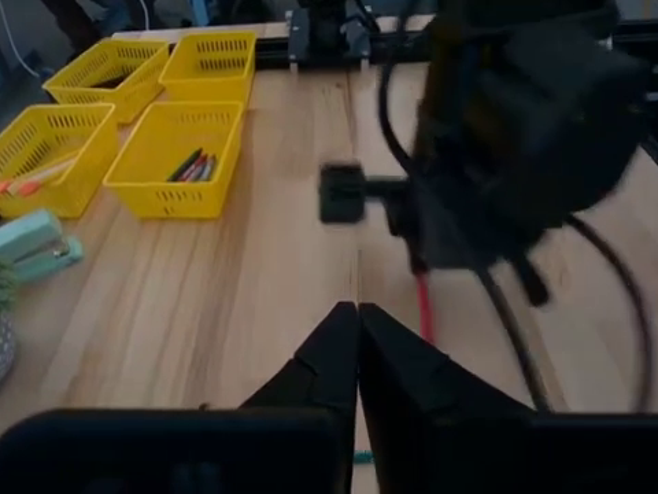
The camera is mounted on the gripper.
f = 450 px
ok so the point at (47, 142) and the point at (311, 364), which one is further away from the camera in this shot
The point at (47, 142).
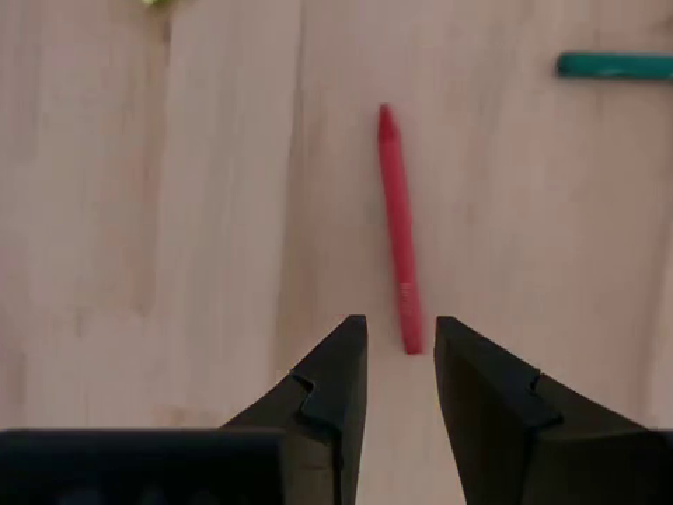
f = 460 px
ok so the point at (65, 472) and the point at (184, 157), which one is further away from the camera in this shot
The point at (184, 157).
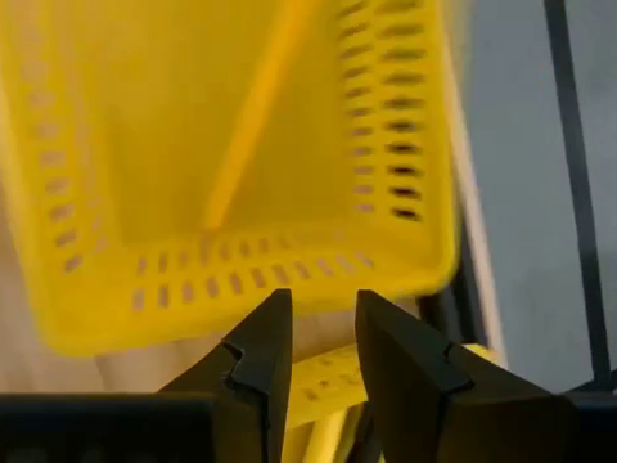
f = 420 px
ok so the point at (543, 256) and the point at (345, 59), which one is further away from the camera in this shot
The point at (543, 256).
